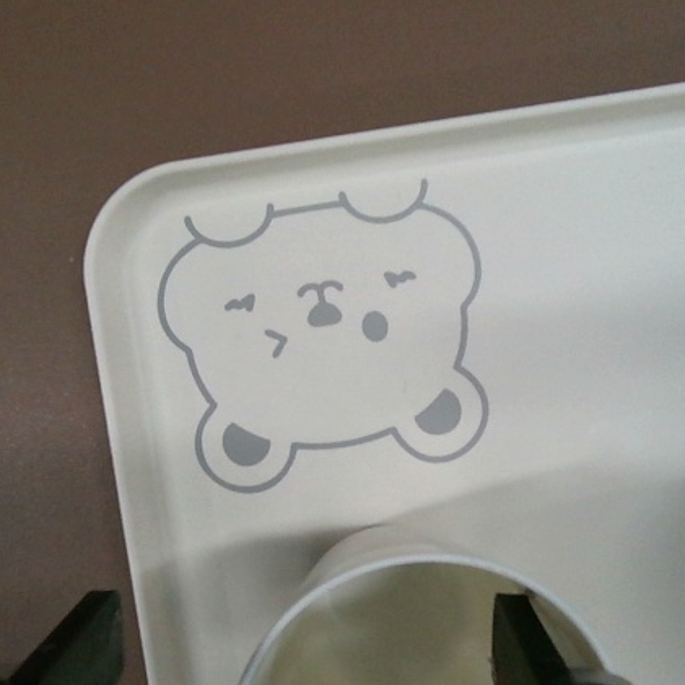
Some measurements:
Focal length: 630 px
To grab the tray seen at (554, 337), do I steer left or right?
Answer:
right
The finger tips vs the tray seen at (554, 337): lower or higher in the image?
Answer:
lower
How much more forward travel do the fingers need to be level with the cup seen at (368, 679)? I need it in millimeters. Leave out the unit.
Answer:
33
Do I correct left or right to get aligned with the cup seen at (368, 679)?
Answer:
right
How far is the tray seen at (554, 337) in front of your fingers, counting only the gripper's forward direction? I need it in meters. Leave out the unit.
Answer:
0.046
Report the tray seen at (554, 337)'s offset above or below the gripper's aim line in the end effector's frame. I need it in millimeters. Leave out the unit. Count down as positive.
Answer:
-75
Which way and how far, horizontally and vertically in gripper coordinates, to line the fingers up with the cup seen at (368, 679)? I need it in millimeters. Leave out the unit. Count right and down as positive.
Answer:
[17, 33]
